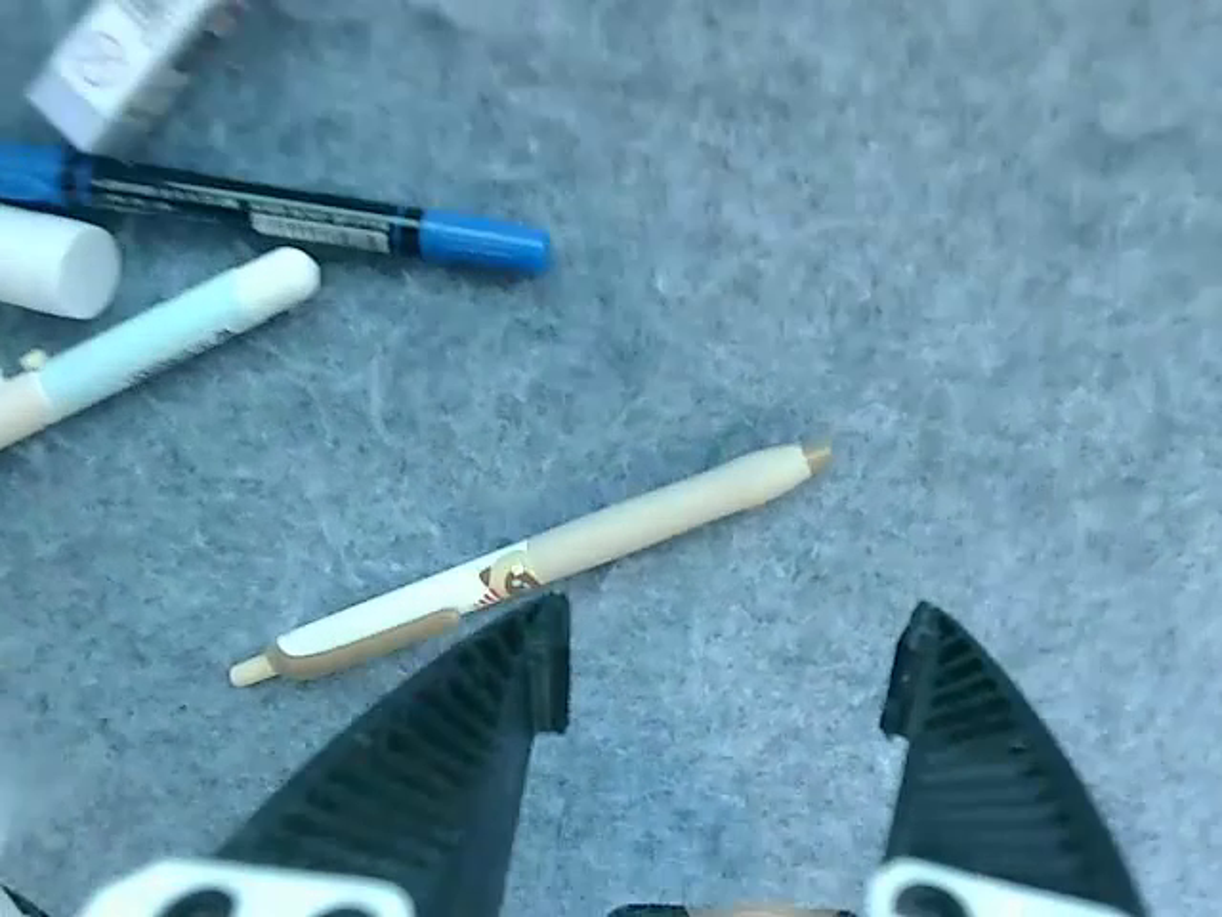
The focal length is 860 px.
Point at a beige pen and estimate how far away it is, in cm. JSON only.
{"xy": [556, 554], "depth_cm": 18.5}
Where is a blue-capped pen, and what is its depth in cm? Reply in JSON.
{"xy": [289, 218], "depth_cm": 17.5}
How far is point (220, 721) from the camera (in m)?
0.207
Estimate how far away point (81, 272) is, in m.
0.178
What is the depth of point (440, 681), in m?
0.105
